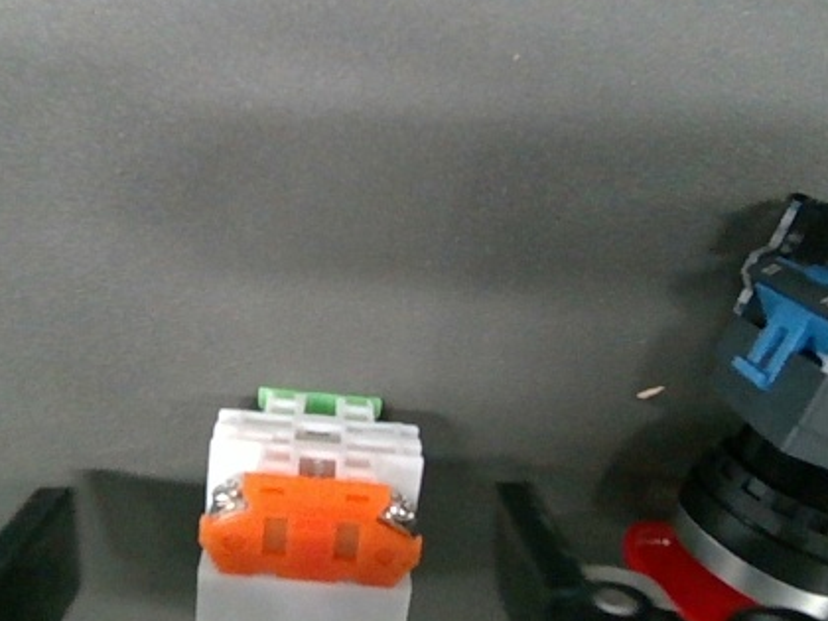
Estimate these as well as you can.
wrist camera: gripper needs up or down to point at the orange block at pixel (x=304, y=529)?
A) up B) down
A) up

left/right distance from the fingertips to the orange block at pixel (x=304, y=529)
Right 5 mm

